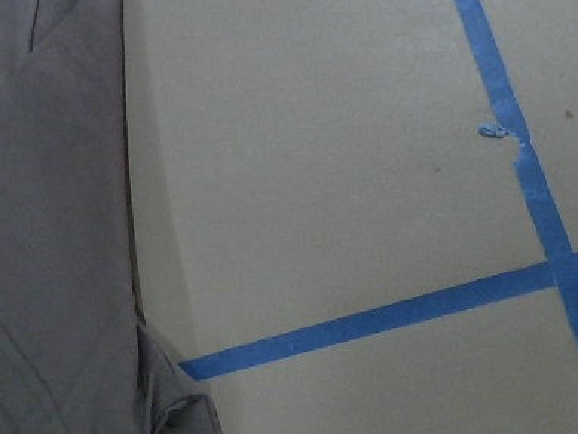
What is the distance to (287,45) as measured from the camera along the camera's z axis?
311mm

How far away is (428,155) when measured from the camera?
29.1cm

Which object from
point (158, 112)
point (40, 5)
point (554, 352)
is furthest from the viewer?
point (40, 5)

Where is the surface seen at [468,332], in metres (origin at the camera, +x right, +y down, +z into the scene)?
(0.072, 0.046, 0.281)

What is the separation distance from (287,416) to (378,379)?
0.042 meters

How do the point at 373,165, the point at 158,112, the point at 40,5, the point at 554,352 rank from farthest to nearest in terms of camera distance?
the point at 40,5
the point at 158,112
the point at 373,165
the point at 554,352

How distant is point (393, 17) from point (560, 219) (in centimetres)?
11.0

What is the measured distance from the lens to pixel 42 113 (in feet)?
1.111

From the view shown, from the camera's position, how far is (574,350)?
27.1 centimetres

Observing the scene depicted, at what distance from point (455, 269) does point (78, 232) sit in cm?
17.5

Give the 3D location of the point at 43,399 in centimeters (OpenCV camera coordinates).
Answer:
(-11.4, 8.4, 31.9)

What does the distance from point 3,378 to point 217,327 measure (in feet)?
0.357

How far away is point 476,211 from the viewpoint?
28.5 centimetres

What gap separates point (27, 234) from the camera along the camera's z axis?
334 millimetres

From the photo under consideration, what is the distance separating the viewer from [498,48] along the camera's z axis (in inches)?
11.35

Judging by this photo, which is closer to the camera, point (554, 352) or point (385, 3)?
point (554, 352)

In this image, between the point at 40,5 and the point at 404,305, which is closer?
the point at 404,305

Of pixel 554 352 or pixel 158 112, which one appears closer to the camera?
pixel 554 352

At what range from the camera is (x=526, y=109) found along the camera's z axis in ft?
0.930

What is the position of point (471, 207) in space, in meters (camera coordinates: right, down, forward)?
(0.075, -0.004, 0.285)

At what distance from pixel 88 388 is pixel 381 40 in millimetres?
204

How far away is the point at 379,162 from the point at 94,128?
0.457 ft

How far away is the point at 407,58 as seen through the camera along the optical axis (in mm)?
297
